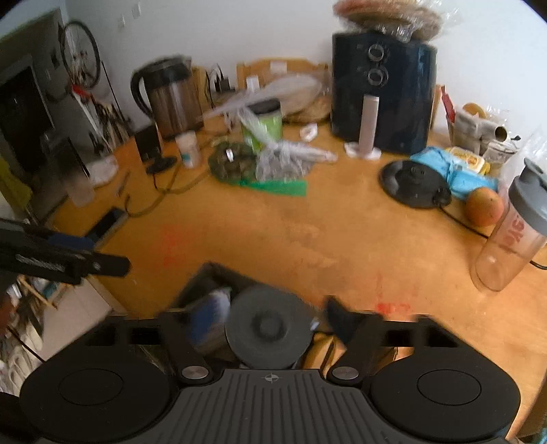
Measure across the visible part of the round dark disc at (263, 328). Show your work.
True span ~ 4.4 cm
Edge pixels: (228, 317), (310, 343)
Span in the image = sqrt((310 - 228)**2 + (343 - 317)**2) = 86 px
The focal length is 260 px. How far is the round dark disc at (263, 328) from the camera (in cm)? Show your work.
Distance = focal length * true span / span in the image = 260 * 4.4 / 86 = 13.3 cm
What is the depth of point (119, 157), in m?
0.716
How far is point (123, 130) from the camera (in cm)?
155.1
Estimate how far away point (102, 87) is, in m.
1.316
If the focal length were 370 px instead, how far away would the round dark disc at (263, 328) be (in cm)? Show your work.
Distance = focal length * true span / span in the image = 370 * 4.4 / 86 = 18.9 cm
